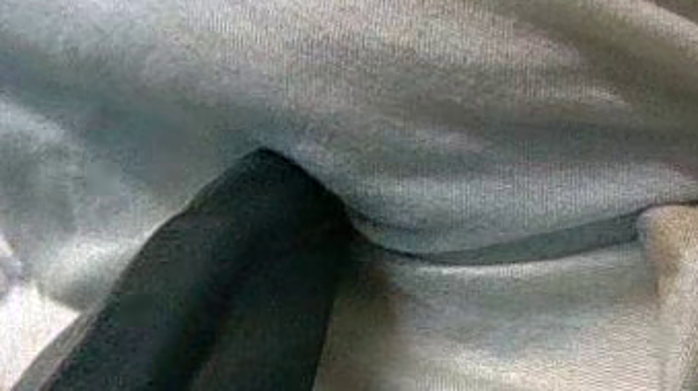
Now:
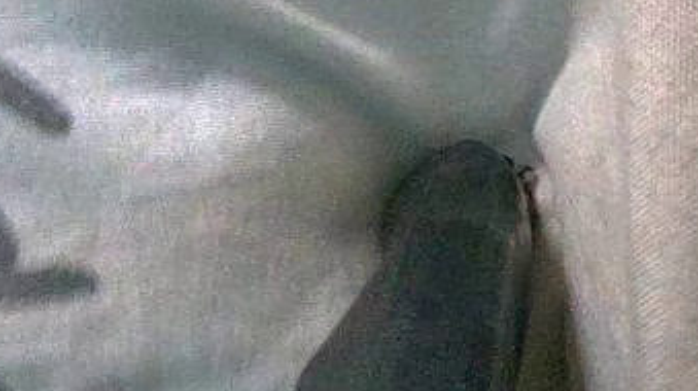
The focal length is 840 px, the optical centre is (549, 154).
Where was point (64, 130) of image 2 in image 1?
out of view
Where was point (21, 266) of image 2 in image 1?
out of view
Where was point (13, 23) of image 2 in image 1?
out of view
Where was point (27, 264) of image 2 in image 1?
out of view
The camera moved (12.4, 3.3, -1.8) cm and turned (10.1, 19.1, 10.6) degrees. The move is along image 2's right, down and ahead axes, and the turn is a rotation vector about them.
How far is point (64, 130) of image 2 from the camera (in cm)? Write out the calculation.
Same point in image 1: out of view, so can't triangulate
Estimated depth ≈ 7.5 cm
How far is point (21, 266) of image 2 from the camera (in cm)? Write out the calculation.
Same point in image 1: out of view, so can't triangulate
Estimated depth ≈ 7.3 cm
